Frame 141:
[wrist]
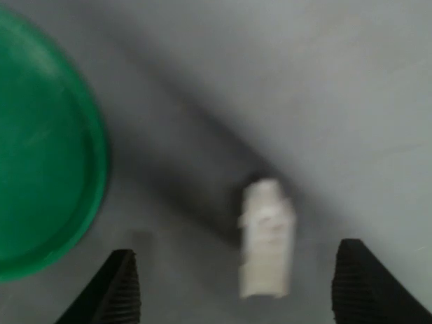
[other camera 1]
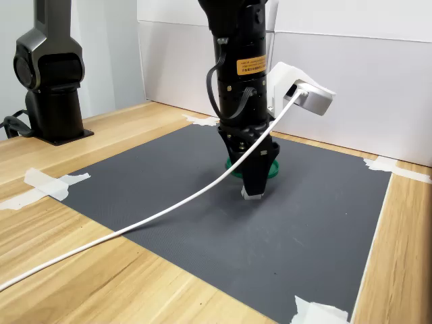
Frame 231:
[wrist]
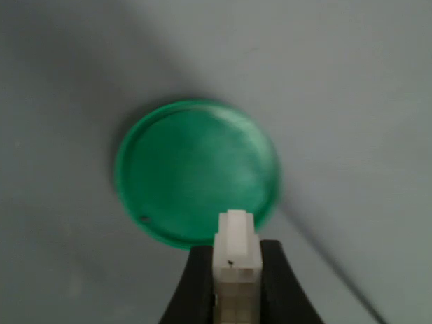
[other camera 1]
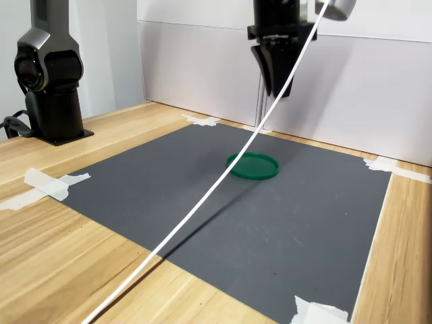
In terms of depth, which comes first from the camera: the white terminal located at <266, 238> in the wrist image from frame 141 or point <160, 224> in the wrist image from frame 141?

The white terminal located at <266, 238> in the wrist image from frame 141

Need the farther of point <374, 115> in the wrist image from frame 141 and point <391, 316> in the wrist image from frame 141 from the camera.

Point <374, 115> in the wrist image from frame 141

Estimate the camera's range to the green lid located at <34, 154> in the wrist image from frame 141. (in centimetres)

12.9 cm

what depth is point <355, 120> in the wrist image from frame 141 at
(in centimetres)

12.9 cm

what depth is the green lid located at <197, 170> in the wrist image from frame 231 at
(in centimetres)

22.8 cm

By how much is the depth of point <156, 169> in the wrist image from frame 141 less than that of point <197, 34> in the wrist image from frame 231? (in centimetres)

7.4 cm

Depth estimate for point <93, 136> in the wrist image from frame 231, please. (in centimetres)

22.4 cm

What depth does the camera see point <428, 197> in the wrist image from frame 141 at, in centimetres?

13.8 cm

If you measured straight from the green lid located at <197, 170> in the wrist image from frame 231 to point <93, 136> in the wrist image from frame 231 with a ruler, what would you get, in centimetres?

5.8 cm

